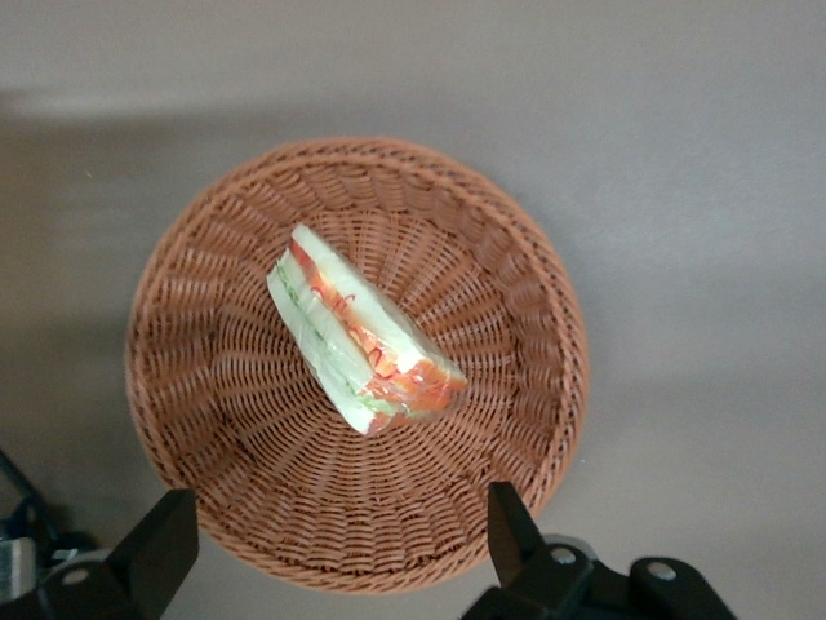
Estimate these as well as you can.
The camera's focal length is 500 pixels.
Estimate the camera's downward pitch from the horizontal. 83°.
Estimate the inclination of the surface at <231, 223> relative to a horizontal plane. 62°.
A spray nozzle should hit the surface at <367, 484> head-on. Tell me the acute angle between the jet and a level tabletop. 88°.
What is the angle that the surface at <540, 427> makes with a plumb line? 24°.
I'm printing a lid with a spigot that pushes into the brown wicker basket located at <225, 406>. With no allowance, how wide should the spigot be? 273 mm.
